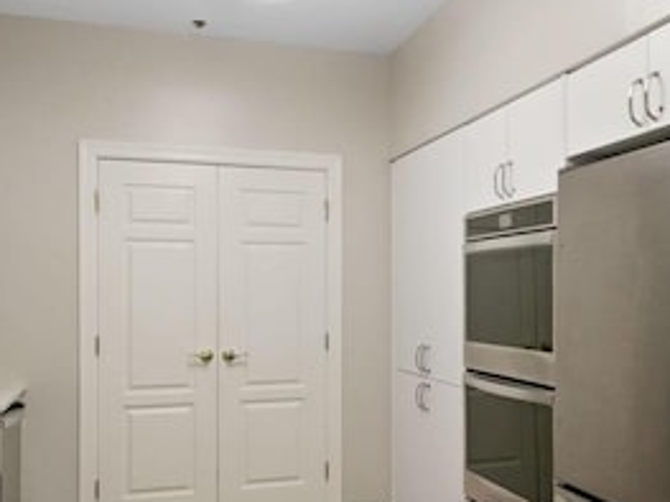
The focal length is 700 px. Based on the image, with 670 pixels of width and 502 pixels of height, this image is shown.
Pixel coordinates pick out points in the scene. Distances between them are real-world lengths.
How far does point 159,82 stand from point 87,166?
59 cm

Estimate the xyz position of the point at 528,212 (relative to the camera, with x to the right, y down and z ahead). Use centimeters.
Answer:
(73, -13, 265)

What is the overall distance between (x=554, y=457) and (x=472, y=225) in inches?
45.3

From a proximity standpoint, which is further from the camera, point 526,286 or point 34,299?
point 34,299

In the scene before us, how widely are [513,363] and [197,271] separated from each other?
187 cm

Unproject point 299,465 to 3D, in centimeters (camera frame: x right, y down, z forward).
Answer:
(-20, 123, 391)

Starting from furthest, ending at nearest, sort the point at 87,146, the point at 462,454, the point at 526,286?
1. the point at 87,146
2. the point at 462,454
3. the point at 526,286

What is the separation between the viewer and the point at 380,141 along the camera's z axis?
420 cm

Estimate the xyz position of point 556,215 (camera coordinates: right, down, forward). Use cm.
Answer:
(73, -11, 232)

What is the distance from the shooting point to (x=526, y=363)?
2601mm

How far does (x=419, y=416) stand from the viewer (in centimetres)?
366

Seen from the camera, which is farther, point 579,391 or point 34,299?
point 34,299

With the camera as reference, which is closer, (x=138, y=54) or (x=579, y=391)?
(x=579, y=391)

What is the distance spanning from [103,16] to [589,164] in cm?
261

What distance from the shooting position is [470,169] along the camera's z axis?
3.18 m

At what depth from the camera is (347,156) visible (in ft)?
13.6

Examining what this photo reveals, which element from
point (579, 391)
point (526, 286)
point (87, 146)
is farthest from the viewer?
point (87, 146)

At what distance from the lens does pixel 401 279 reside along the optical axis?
394cm

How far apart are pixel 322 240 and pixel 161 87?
118 centimetres

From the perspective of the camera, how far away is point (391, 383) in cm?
408

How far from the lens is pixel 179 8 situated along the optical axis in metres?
3.58

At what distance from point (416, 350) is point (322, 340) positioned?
0.60 meters

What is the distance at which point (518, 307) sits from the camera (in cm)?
268
